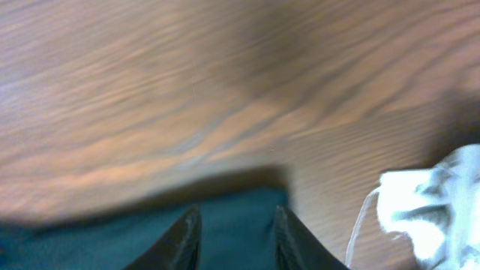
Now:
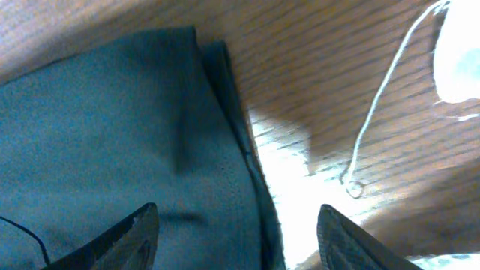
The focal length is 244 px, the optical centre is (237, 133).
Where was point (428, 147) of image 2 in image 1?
[383, 251]
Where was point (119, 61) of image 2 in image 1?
[234, 195]
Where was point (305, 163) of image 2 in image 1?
hidden
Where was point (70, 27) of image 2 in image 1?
[212, 176]
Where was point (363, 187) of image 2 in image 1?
out of view
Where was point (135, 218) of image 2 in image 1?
on the gripper
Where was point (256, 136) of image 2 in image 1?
hidden
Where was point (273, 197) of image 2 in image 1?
out of view
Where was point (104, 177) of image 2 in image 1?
[208, 256]
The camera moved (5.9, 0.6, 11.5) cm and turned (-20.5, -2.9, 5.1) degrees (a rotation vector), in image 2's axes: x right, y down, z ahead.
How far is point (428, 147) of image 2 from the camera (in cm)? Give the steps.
In image 1: (383, 251)
Lens distortion: small
Corrected for the turn = (383, 251) rotated by (20.5, 2.9, -5.1) degrees = (392, 145)
Shift in x = 392 - 428 = -36 px
Pixels from centre = 392 - 237 = 155 px
Depth = (focal length × move right - pixels from centre × move ahead) / shift = (244 × 5.9 - 155 × 11.5) / (-36) = (1439.6 - 1782.5) / (-36) = -342.9 / (-36) = 9.5 cm
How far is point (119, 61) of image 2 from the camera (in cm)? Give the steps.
In image 1: (234, 195)
Lens distortion: small
Corrected for the turn = (234, 195) rotated by (20.5, 2.9, -5.1) degrees = (248, 106)
Shift in x = 248 - 119 = 129 px
Pixels from centre = 248 - 237 = 11 px
Depth = (focal length × move right - pixels from centre × move ahead) / shift = (244 × 5.9 - 11 × 11.5) / 129 = (1439.6 - 126.5) / 129 = 1313.1 / 129 = 10.2 cm
